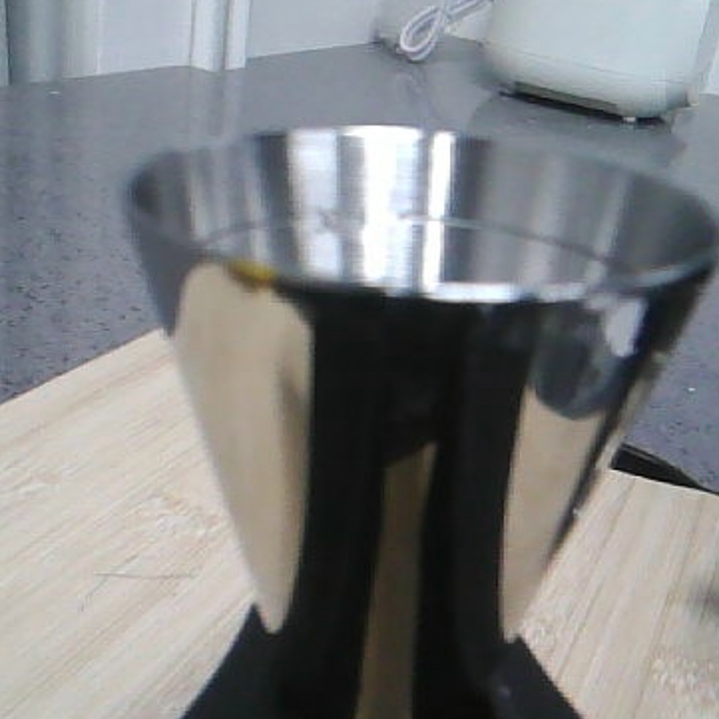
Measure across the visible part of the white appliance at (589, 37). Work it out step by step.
True size ≈ 20.8 cm
Opposite edges: (486, 37), (716, 37)
Size in the image = 716 - 486 = 230 px
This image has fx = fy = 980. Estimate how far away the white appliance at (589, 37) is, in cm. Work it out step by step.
Depth = focal length * true size / size in the image = 980 * 20.8 / 230 = 88.6 cm
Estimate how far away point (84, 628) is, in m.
0.197
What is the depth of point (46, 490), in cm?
23.6
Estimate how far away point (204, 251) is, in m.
0.062
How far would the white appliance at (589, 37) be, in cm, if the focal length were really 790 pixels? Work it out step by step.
Depth = focal length * true size / size in the image = 790 * 20.8 / 230 = 71.4 cm
